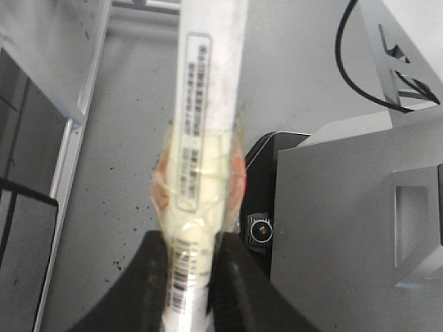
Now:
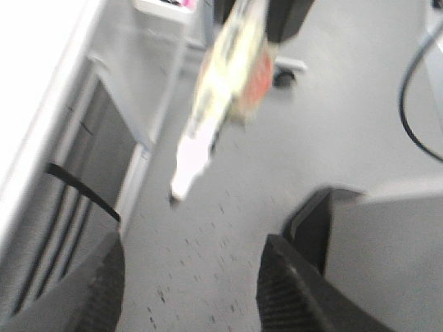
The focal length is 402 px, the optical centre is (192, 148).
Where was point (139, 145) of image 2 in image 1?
[69, 121]
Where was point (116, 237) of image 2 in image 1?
on the gripper
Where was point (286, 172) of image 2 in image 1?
hidden
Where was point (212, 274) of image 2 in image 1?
hidden
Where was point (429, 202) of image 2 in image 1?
[368, 145]
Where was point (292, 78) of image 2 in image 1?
hidden
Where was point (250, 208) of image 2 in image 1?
hidden
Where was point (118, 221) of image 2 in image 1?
[55, 206]
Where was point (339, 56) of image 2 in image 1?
[271, 0]
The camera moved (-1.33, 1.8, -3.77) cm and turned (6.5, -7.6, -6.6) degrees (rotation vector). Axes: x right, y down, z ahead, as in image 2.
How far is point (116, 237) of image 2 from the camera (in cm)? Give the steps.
Same point in image 1: it moves with the camera, so can't triangulate
Depth by eye ~ 10.9 cm
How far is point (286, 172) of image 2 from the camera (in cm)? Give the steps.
Same point in image 1: hidden, so can't triangulate
Depth by eye ~ 115.9 cm
